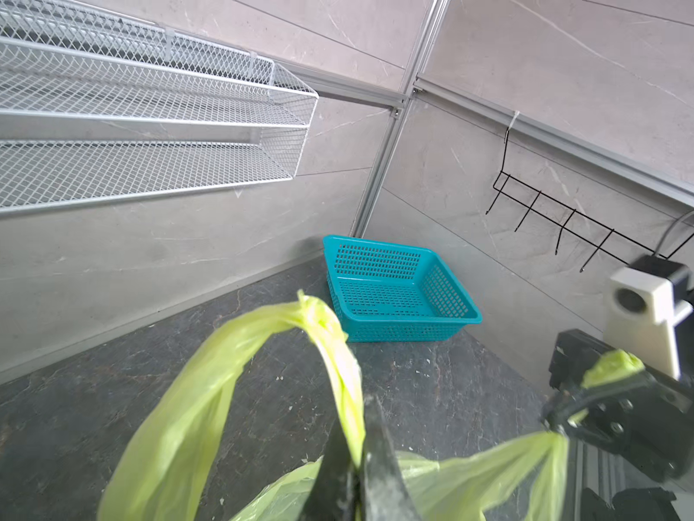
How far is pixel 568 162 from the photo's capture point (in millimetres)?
593

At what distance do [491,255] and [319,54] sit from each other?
0.593 meters

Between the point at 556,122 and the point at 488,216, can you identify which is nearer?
the point at 556,122

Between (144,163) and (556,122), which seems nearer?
(144,163)

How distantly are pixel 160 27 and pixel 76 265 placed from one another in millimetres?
317

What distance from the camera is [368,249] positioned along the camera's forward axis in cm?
77.6

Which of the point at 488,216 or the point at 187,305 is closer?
the point at 187,305

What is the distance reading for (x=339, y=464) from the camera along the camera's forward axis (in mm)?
70

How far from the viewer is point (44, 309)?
424 mm

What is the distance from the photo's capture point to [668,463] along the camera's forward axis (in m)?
0.207

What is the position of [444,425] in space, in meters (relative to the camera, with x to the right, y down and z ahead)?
(0.186, 0.290, 0.551)

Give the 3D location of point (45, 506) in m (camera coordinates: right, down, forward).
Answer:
(-0.325, 0.248, 0.339)

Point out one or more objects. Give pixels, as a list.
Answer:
- handle [305, 315]

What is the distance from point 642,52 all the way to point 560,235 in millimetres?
334

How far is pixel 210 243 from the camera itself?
574mm

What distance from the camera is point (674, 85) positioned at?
0.469 m

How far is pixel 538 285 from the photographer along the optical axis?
0.694m

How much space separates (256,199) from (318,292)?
254 millimetres
